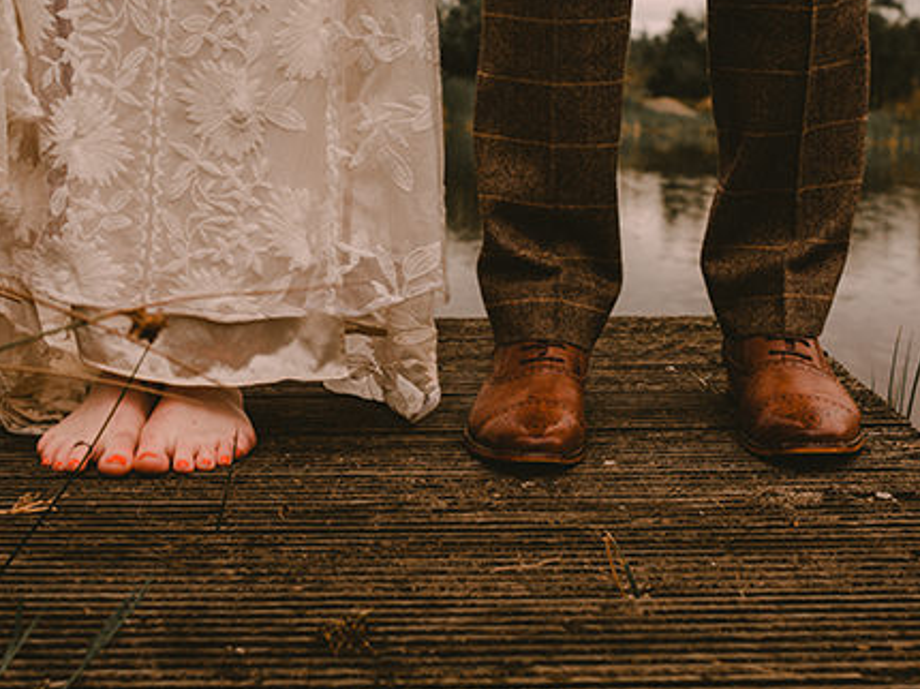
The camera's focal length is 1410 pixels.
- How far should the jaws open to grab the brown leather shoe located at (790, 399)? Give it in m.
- 0.11 metres
